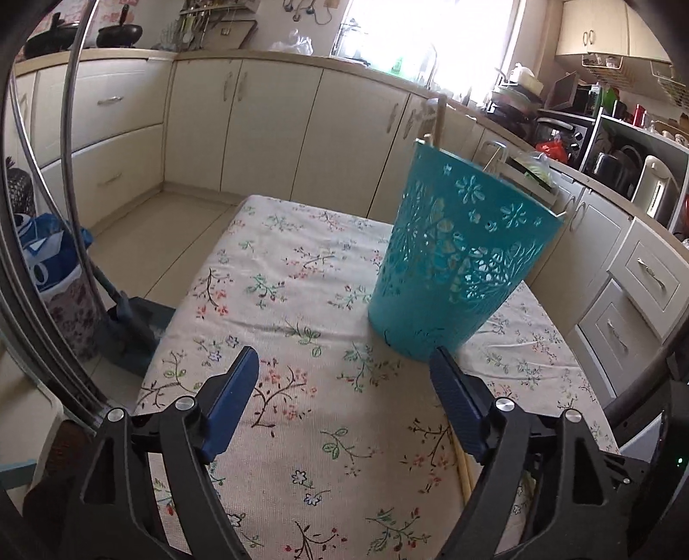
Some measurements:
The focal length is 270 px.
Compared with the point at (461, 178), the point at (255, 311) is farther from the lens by 7.5 centimetres.
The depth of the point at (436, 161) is 14.4 centimetres.
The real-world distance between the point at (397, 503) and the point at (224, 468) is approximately 10.3 centimetres.
